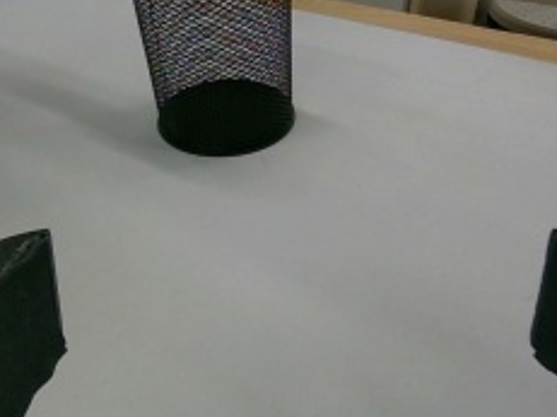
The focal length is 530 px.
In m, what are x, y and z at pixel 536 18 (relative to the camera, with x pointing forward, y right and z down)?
(1.780, 0.849, -0.629)

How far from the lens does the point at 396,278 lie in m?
0.218

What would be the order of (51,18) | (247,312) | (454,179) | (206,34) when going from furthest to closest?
(51,18) > (454,179) > (206,34) > (247,312)

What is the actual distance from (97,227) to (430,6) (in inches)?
59.08

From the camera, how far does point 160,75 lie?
27.3 cm

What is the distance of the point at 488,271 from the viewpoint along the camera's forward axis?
219mm

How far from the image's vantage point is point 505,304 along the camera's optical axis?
0.675 ft

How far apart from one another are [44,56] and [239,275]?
0.959ft

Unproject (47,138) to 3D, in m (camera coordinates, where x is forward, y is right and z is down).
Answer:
(0.309, -0.140, -0.042)

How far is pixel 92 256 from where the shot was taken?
0.229m

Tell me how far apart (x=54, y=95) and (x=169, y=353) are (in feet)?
0.786

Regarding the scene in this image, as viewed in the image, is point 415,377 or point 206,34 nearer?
point 415,377

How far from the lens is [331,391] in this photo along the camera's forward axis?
178 mm

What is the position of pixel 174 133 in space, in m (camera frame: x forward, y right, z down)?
(0.293, -0.059, -0.042)

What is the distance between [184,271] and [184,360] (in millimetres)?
45

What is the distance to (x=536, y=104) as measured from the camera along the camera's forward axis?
1.072ft

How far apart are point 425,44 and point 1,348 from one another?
0.390 meters

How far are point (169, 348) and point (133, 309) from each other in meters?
0.025

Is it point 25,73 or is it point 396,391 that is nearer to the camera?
point 396,391

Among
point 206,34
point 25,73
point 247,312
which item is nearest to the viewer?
point 247,312

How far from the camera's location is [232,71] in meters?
0.263

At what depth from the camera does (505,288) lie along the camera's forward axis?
0.212m
